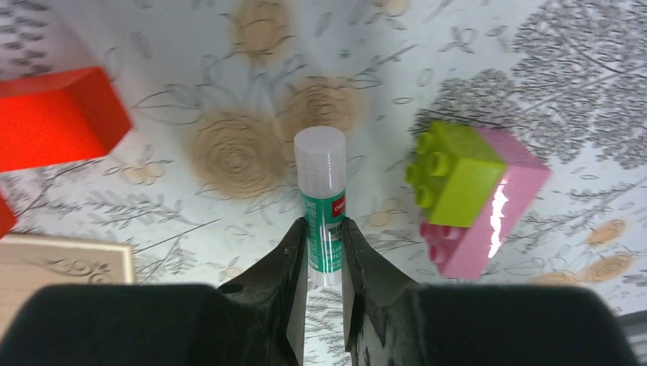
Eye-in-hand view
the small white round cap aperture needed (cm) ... 1.9
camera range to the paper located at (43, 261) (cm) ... 17.3
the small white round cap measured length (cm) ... 2.8
